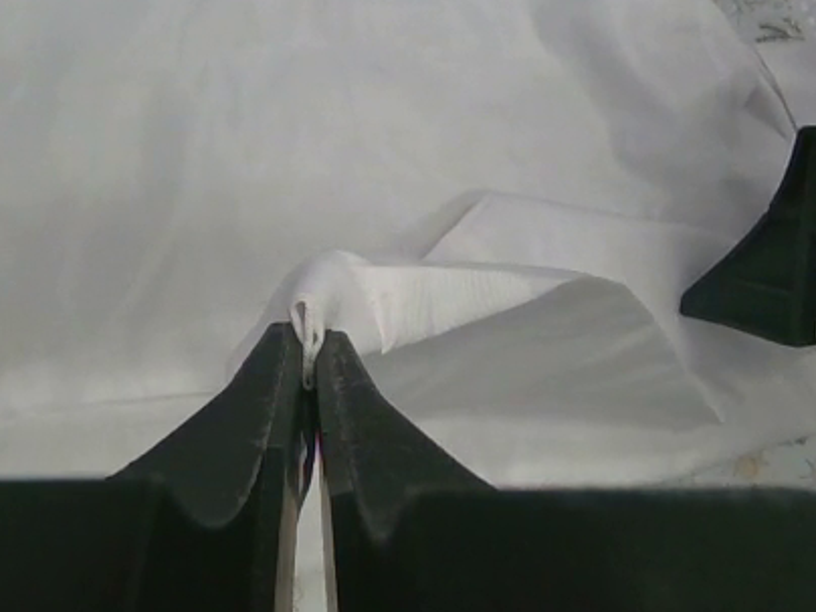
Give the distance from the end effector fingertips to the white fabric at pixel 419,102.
31.7 cm

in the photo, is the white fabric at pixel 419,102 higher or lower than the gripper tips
higher

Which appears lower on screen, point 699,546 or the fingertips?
point 699,546

